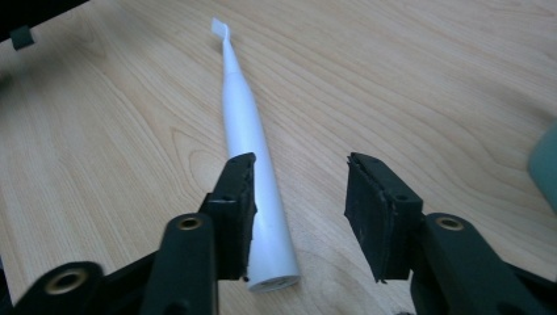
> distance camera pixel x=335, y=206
6.4 in
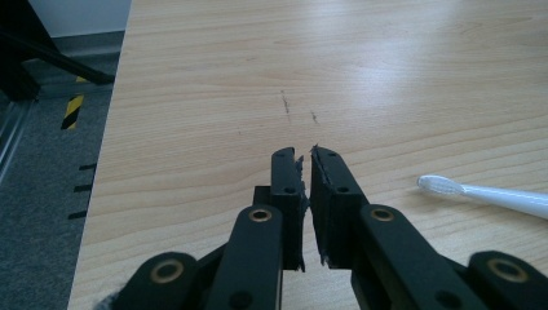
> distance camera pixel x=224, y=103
9.6 in
